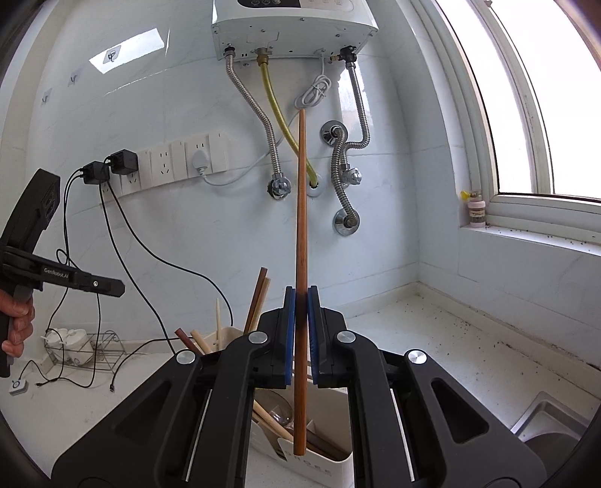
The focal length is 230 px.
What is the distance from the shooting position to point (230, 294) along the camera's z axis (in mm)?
495

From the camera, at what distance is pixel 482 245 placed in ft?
1.188

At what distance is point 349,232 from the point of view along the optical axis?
52.2 centimetres

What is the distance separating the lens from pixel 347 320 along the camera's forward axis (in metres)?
0.542

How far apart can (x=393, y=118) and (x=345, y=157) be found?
22.7 centimetres

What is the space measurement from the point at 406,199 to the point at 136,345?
812mm

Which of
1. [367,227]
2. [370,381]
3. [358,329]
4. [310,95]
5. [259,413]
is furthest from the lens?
[367,227]

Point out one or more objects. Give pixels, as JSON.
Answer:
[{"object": "brown chopstick", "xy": [300, 232]}, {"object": "cream holder", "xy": [319, 462]}]

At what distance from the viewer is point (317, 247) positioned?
51.9 cm

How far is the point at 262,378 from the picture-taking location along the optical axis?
0.208 ft

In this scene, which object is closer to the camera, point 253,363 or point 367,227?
point 253,363

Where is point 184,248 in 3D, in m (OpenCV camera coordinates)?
(-0.247, 0.024, 0.458)

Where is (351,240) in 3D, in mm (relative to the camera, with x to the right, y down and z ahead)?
(124, 8, 534)

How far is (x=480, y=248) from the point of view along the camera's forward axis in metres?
0.369

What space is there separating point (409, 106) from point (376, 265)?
1.404 feet

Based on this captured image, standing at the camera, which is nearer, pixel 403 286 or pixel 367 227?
pixel 367 227

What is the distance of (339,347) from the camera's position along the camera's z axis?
75 millimetres

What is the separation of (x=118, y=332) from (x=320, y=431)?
1.895 ft
